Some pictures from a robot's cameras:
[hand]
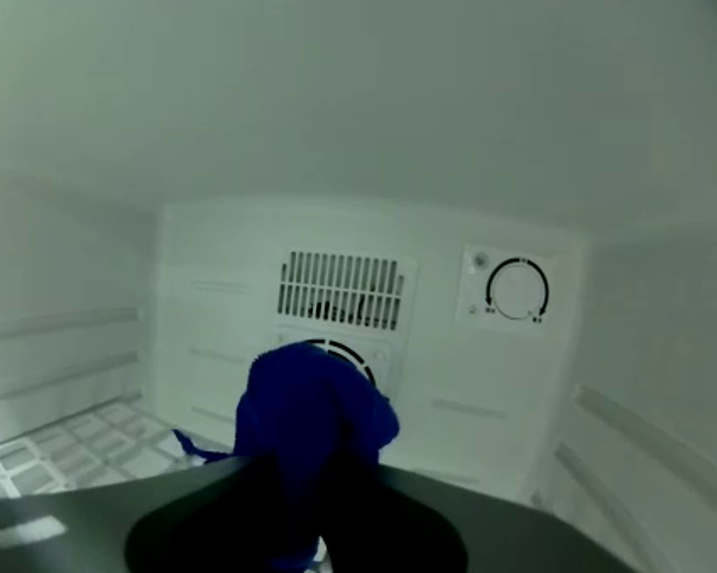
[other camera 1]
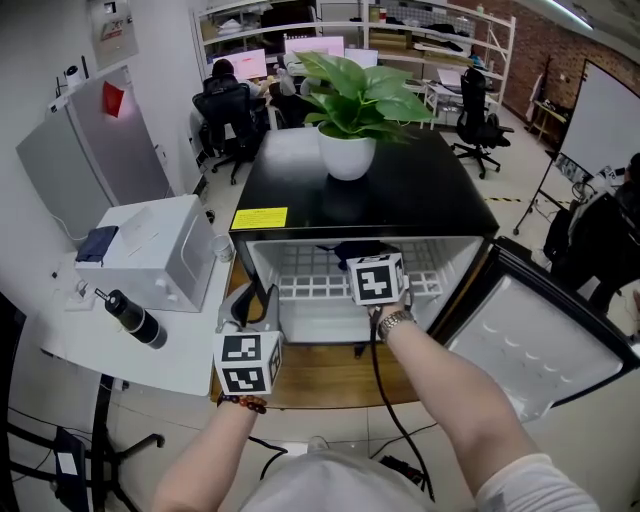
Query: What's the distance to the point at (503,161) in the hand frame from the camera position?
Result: Roughly 106 mm.
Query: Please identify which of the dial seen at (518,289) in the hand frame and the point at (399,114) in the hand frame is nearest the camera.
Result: The point at (399,114) in the hand frame.
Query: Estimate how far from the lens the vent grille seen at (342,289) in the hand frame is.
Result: Roughly 176 mm.
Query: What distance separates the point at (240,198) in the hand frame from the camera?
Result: Roughly 180 mm.
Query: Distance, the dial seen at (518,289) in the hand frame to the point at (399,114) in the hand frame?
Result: Roughly 134 mm.
